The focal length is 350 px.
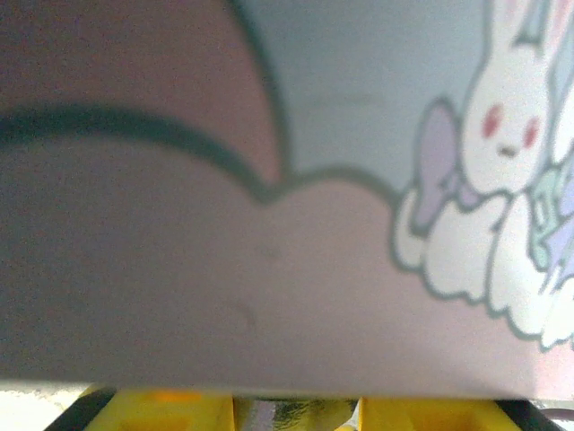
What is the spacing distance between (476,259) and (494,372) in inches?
0.72

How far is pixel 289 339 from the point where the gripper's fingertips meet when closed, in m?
0.053

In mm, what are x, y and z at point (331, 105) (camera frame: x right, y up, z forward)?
(5, 13, 40)

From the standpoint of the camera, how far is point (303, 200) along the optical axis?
42 millimetres

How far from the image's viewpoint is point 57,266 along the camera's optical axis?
1.42 inches

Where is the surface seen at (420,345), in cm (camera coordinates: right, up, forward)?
(1.9, -1.8, 5.0)

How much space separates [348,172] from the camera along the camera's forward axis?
4.3 cm

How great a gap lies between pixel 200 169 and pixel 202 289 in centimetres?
1.4

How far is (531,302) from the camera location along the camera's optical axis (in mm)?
55

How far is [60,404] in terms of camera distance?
0.099m

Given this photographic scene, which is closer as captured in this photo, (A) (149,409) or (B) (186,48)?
(B) (186,48)

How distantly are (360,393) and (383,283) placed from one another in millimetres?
15

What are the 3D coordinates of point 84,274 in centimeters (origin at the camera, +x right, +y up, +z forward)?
(-2.1, -0.6, 3.7)

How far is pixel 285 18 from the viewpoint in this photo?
0.122ft

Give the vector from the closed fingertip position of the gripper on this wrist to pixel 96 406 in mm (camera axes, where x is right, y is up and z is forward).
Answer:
(-33, 3, -35)

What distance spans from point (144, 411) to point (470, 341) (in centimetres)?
5.3

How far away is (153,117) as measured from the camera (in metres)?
0.036

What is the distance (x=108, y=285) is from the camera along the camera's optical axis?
0.123ft

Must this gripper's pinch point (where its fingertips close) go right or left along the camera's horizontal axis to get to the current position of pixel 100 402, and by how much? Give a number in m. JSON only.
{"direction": "left", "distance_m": 0.033}

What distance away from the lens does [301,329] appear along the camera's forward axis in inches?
1.75

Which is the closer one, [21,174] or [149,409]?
[21,174]
